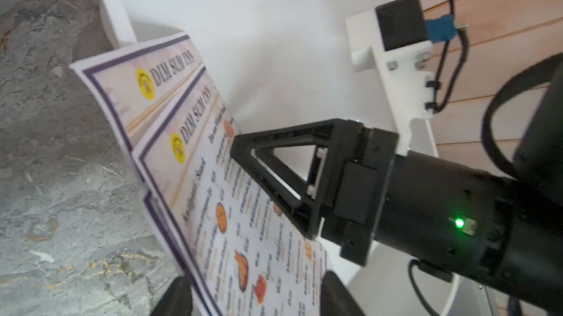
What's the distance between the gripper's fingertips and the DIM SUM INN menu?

7.2 cm.

